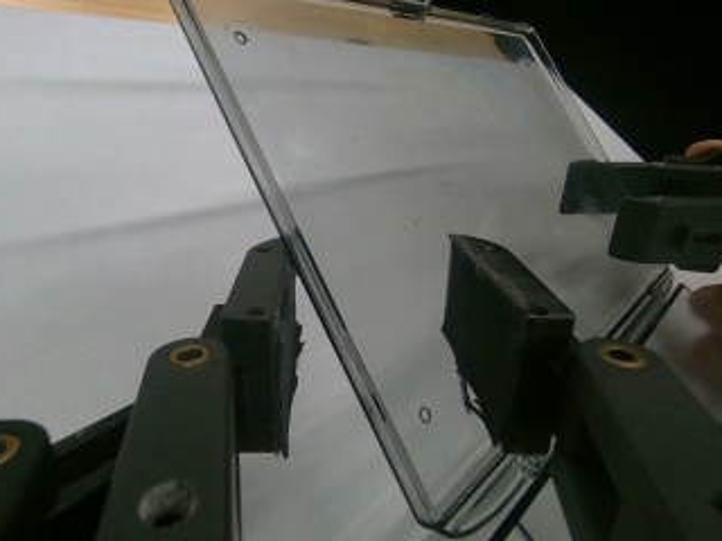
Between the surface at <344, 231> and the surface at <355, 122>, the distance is 42 mm.
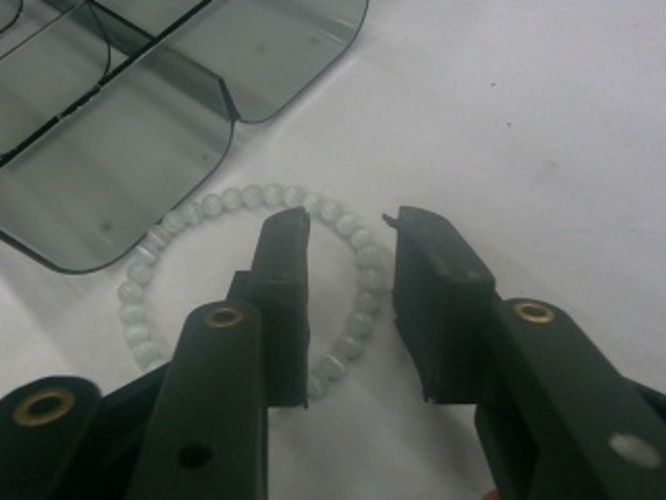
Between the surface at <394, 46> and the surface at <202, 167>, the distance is 73 mm.
